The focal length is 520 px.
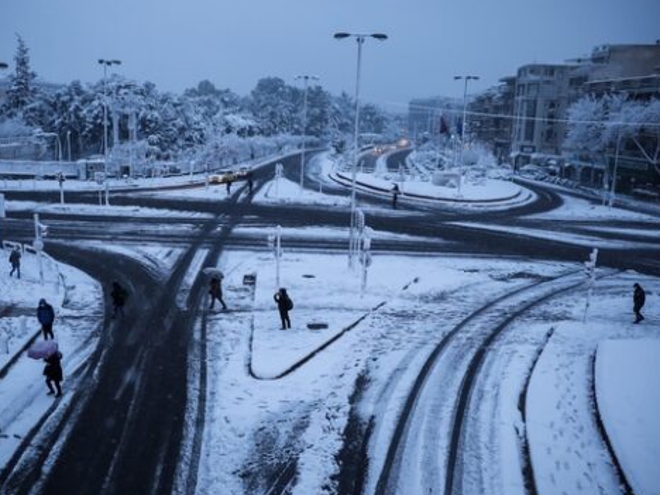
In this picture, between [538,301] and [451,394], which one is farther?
[538,301]

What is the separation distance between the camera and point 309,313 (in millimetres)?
17854

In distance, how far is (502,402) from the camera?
12.8 m

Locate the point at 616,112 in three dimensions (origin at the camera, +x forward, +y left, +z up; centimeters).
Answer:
(5488, -2862, 1361)

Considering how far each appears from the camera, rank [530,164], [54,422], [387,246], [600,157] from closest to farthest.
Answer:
[54,422] → [387,246] → [600,157] → [530,164]

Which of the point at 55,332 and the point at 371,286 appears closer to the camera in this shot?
the point at 55,332

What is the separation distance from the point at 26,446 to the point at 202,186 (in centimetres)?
3769

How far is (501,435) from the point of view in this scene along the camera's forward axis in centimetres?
1137

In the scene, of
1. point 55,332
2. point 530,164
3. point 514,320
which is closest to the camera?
point 55,332

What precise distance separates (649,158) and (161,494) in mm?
54436

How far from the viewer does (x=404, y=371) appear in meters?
14.1

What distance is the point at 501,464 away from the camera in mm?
10380

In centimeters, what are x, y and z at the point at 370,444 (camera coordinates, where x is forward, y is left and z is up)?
(1079, -80, -406)

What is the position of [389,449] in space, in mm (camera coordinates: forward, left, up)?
(10706, -1195, -4104)

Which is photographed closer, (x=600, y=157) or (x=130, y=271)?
(x=130, y=271)

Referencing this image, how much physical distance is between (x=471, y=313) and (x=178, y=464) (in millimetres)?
12214

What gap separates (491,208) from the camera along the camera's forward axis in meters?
42.4

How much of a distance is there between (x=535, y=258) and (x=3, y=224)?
29.6 m

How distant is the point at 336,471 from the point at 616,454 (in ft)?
18.2

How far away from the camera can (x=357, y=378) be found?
532 inches

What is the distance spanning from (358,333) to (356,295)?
3.64 m

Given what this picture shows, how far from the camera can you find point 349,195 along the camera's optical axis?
44822 millimetres

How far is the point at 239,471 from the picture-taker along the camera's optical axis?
9.69 meters
